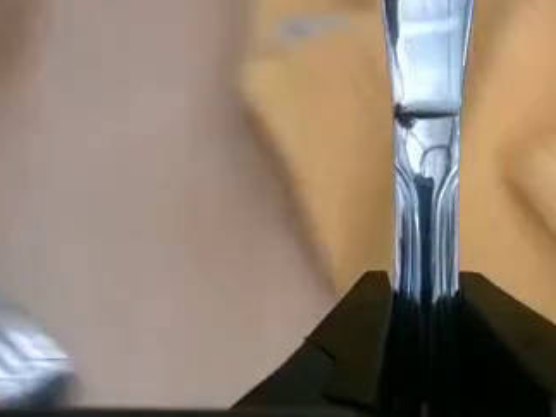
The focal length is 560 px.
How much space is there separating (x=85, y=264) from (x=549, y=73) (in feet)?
0.579

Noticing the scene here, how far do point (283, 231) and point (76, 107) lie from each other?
0.316 feet

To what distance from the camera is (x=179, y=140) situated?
0.221 meters

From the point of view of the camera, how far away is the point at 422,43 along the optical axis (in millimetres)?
90

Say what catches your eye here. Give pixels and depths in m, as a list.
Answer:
- silver knife (427, 42): 0.090 m

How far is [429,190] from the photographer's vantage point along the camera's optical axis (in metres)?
0.090

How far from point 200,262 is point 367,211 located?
61 mm

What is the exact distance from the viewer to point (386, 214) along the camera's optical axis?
19.4 cm

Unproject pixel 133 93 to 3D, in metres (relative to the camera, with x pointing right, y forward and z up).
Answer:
(-0.056, 0.230, 0.046)

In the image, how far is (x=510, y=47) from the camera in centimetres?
18.8

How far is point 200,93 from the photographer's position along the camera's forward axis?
22.9 cm

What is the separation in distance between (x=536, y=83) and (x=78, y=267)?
0.565ft

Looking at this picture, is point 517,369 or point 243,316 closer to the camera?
point 517,369

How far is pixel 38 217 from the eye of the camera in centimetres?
21.0

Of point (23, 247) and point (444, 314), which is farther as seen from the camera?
point (23, 247)

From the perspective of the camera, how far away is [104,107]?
9.00 inches

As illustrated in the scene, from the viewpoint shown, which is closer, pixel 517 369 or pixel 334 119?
pixel 517 369

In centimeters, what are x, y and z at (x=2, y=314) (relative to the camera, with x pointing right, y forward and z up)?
(-8.9, 19.7, -3.5)
